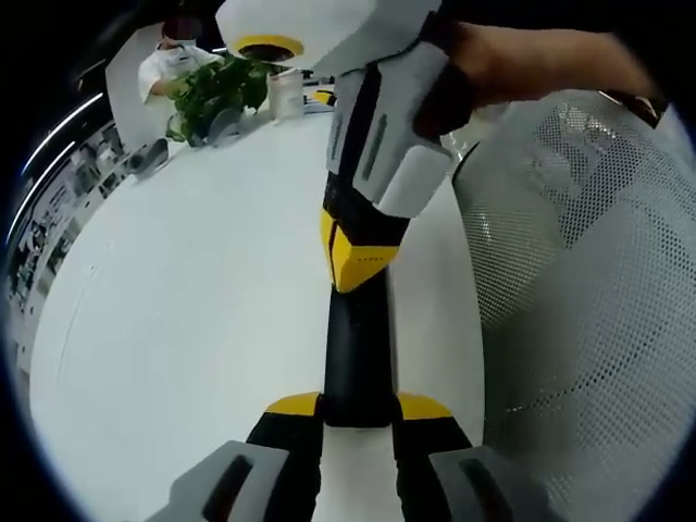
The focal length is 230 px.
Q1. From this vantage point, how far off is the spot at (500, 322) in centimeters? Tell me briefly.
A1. That's 15.1 cm.

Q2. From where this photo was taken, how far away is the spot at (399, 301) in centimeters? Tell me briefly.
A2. 16.3 cm from the camera.

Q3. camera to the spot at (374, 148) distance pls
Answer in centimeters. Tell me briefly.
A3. Roughly 6.8 cm.

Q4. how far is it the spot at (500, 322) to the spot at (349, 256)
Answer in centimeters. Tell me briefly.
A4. The distance is about 13.0 cm.

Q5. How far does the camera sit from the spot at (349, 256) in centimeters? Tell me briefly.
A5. 10.4 cm from the camera.

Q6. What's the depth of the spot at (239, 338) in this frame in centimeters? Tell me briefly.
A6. I'd estimate 14.9 cm.

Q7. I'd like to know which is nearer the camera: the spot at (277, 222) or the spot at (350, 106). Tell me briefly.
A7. The spot at (350, 106), it seems.

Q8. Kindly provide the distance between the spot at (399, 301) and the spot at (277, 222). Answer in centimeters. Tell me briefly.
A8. Around 14.4 cm, point to point.

